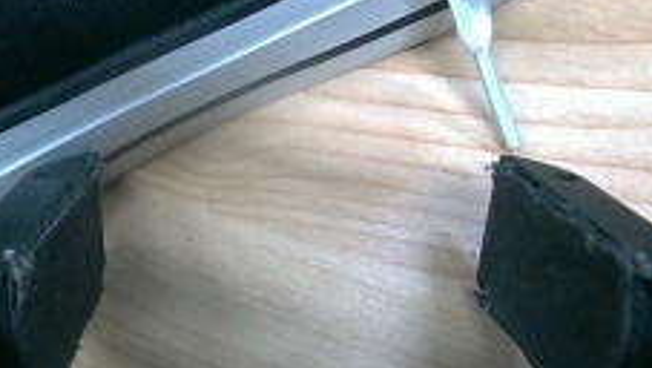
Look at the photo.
whether the point at column 567, row 61 is farther from the viewer than the point at column 205, row 343
Reply YES or NO.
YES
Calculate the distance from the point at column 162, row 171 to the point at column 644, row 10. No need to be exact. Tell me briefly.
Approximately 111 mm.
Please determine how far apart the point at column 567, row 61 and the point at column 254, row 162 are. No need to be exact. Tell me briefly.
Straight line: 70 mm.
Nearer to camera: the point at column 644, row 10, or the point at column 254, row 162? Answer in a sentence.
The point at column 254, row 162 sits closer.
I want to know how far the point at column 297, row 12 is from the camera. No need to be exact. Answer in a sentence.
I'd say 103 mm.
please estimate depth for the point at column 257, row 41
No need to be exact. Answer in a sentence.
The point at column 257, row 41 sits about 101 mm away.
How far into the scene is the point at column 162, row 171, counting from the camera? No need to be exact. Tell me briefly.
Around 115 mm.
